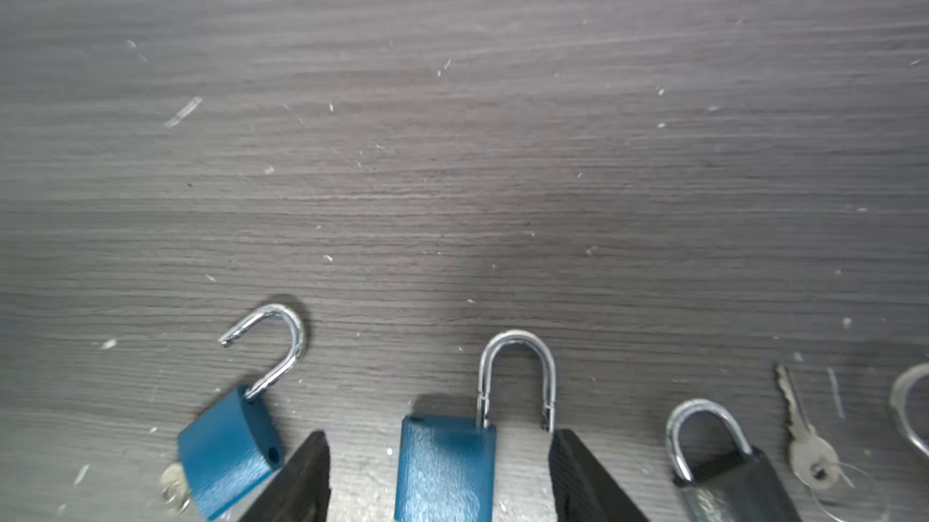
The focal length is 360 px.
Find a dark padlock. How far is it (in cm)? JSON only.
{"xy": [741, 509], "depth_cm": 12.3}
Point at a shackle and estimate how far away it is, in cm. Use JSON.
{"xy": [506, 338], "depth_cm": 14.8}
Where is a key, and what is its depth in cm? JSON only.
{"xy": [813, 455], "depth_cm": 13.1}
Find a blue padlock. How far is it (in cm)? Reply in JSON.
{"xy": [445, 466], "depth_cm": 13.7}
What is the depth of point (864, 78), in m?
0.147
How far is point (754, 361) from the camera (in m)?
0.139
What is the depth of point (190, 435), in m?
0.155
